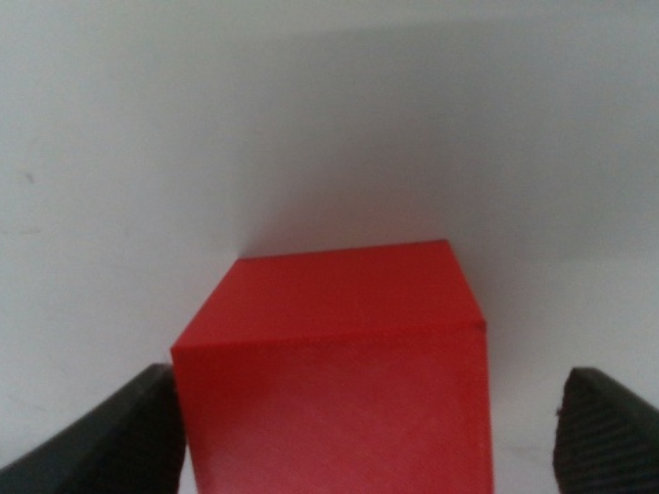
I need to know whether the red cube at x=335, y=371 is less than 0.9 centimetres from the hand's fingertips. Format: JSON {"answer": false}
